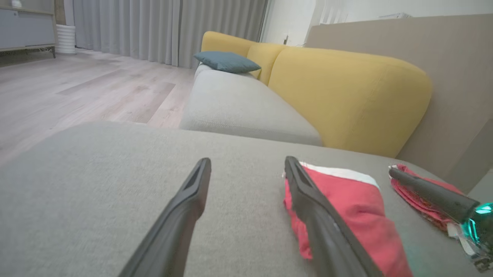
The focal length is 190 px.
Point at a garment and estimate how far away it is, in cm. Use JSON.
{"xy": [349, 189], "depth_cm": 26.8}
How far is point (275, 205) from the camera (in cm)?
28.6
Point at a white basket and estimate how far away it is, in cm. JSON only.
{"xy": [66, 31], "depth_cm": 230.4}
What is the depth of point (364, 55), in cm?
75.9
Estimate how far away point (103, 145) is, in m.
0.338
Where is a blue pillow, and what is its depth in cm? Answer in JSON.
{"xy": [226, 62], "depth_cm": 163.0}
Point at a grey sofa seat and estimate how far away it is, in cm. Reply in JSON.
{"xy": [235, 108], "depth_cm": 74.1}
